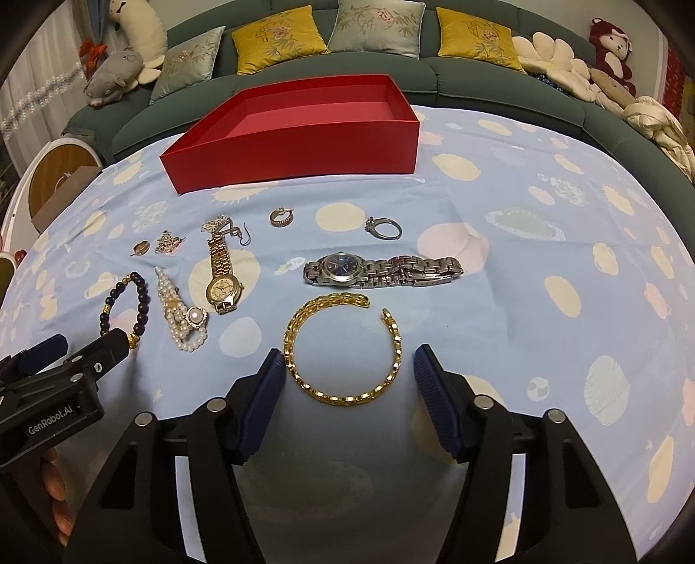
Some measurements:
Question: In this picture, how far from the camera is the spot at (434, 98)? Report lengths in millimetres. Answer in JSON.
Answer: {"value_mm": 713}

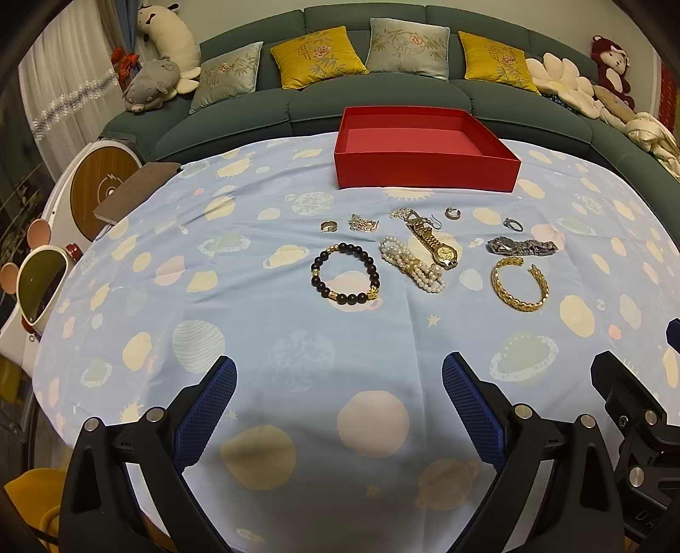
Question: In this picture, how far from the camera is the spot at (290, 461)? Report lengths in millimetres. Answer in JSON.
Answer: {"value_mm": 140}

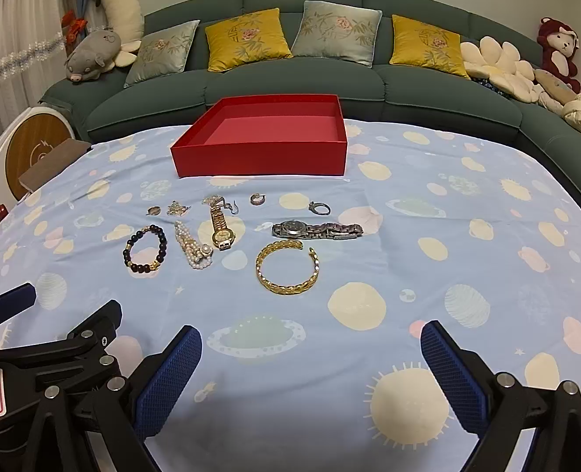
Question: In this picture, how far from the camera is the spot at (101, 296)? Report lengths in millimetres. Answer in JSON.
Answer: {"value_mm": 226}

